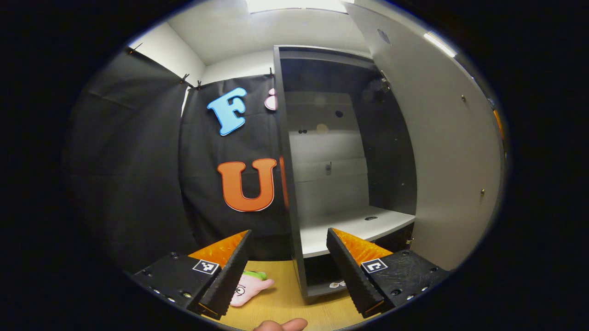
Please tell me the depth of the point at x=394, y=185 as seen from the camera. Round it.
16 inches

Distance from camera: which is greater, the point at x=303, y=153 or the pale shelf near x=349, y=229?
The point at x=303, y=153

how far the pale shelf near x=349, y=229 from the point at x=292, y=59
Round it.
22 inches

